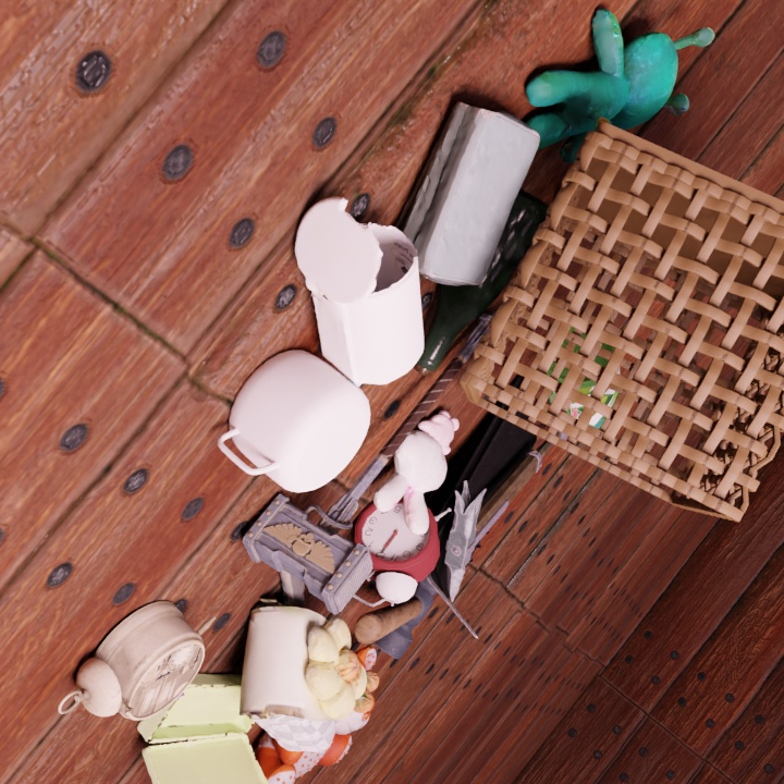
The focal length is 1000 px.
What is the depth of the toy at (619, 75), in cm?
82.6
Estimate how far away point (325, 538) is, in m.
0.867
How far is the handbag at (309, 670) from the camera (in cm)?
97.0
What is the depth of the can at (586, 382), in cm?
114.1
